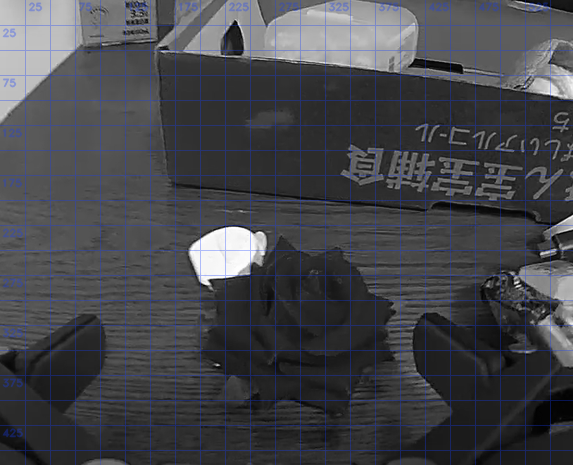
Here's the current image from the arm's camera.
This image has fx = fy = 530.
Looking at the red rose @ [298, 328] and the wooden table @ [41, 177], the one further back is the wooden table.
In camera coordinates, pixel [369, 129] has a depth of 227 mm.
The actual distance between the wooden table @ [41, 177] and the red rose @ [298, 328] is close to 187 mm.
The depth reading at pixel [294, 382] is 156 mm.
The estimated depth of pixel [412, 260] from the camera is 227 mm.
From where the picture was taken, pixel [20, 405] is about 74 mm away.
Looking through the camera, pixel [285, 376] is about 156 mm away.
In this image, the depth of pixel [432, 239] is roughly 239 mm.
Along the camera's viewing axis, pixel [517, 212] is 257 mm out.
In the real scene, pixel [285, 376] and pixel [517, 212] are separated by 166 mm, point to point.
